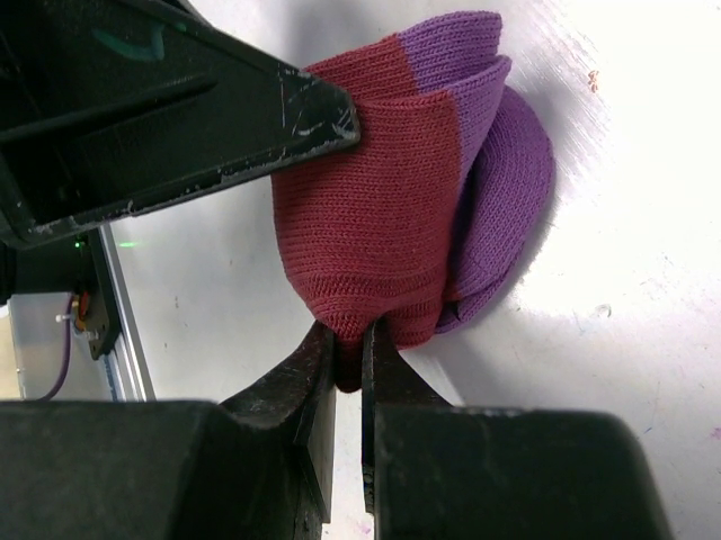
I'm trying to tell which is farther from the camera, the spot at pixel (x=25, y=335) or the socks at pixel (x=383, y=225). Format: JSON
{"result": "spot at pixel (x=25, y=335)"}
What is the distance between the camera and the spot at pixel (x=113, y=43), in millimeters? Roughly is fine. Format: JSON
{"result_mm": 100}
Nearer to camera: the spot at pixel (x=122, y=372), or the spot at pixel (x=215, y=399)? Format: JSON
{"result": "spot at pixel (x=215, y=399)"}
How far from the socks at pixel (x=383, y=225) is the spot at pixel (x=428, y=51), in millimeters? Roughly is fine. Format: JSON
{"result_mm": 44}
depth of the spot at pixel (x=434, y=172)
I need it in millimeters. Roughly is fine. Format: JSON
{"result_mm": 116}
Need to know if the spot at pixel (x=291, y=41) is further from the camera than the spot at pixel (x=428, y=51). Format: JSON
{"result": true}
